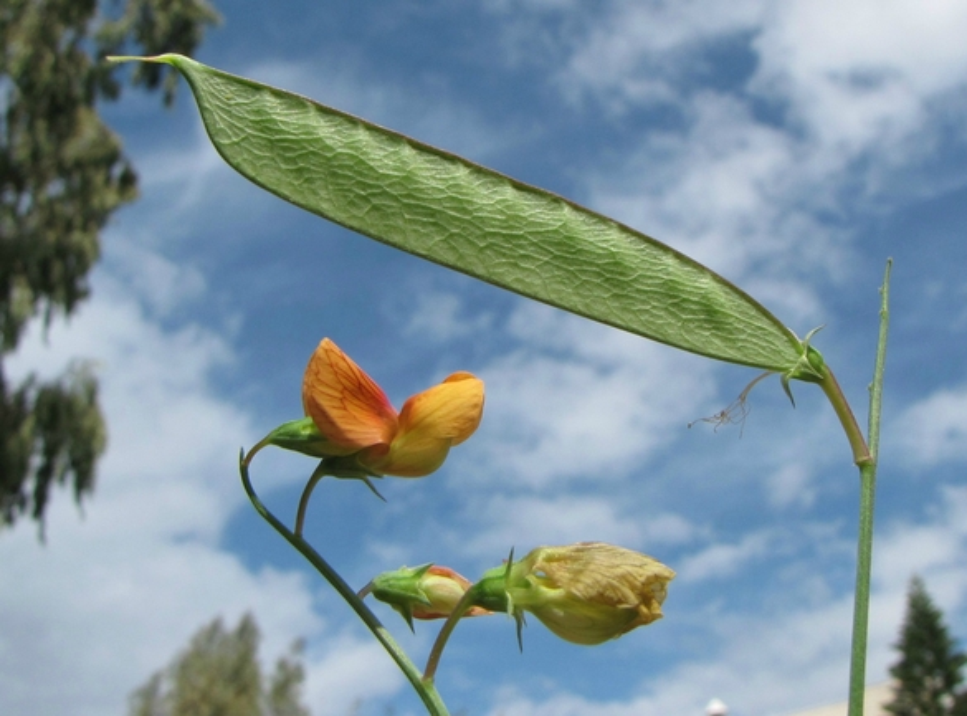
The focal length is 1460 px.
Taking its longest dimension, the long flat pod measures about 5.2 centimetres.
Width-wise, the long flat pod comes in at 0.8 centimetres.
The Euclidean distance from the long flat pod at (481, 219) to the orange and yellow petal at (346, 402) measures 2.4 centimetres.
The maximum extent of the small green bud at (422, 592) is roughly 1.1 centimetres.
